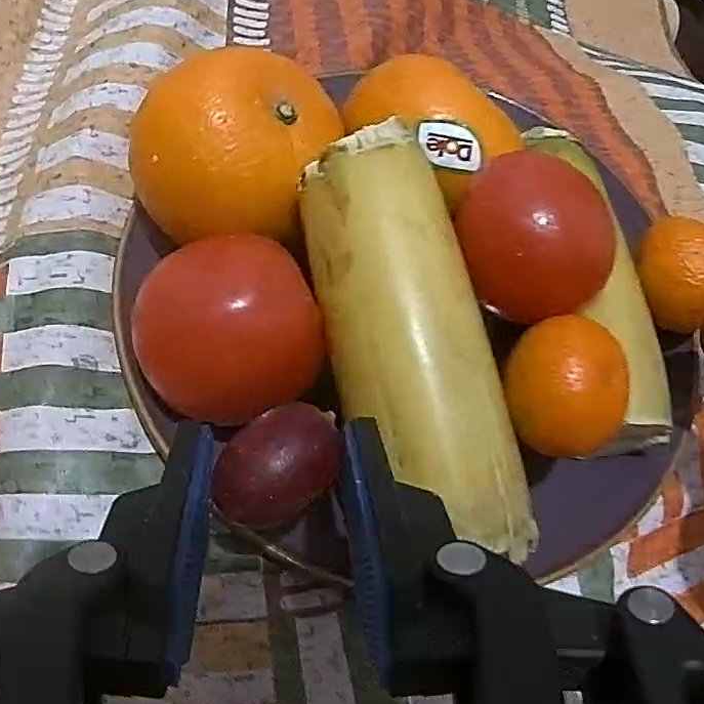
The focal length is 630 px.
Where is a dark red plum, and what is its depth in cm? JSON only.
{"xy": [277, 463], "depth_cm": 11.4}
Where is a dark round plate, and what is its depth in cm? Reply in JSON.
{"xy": [603, 499], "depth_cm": 15.7}
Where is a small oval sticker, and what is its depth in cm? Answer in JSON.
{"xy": [449, 148], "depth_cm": 17.1}
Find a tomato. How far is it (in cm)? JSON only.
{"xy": [535, 237], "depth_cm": 14.3}
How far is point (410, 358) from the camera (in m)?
0.134
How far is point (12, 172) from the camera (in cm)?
21.4
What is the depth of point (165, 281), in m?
0.149
